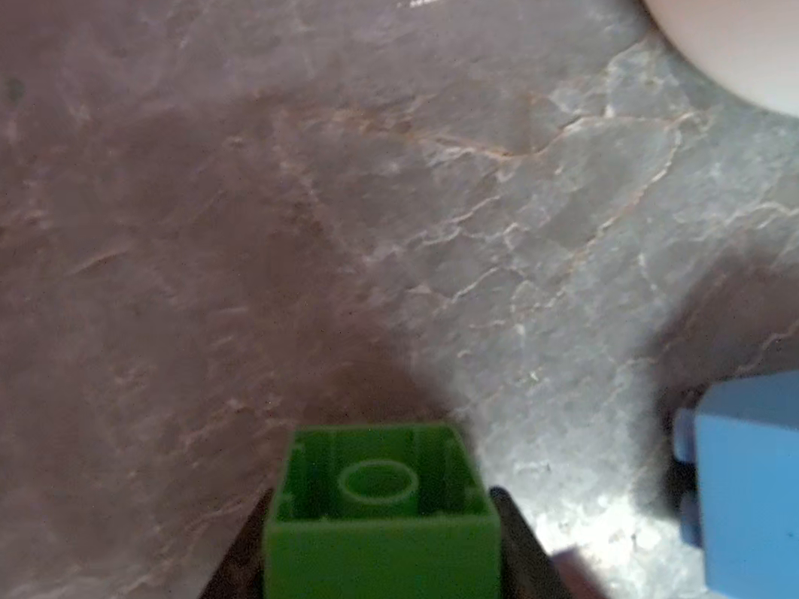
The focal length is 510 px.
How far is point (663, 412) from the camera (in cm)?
10.3
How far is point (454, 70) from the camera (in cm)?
9.8
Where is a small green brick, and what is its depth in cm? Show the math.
Pixel: (384, 527)
Edges: (265, 553), (499, 553)
Size in the image = 499 - 265 = 234 px
True size ≈ 3.2 cm
Distance = focal length · true size / size in the image = 510 · 3.2 / 234 = 7.0 cm
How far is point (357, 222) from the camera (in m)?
0.10
